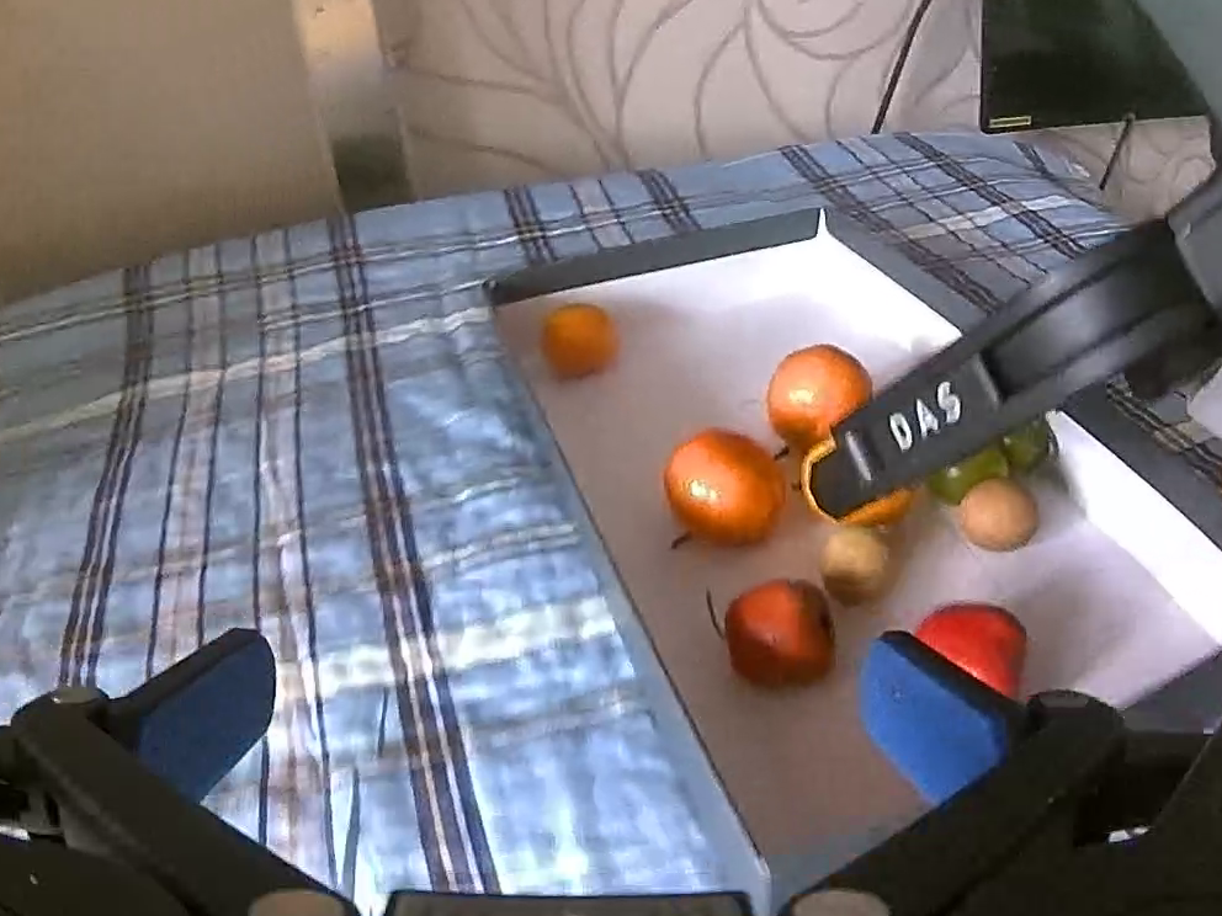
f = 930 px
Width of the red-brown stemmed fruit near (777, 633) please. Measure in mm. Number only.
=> 31
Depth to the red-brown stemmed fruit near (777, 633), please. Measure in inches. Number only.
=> 9.4
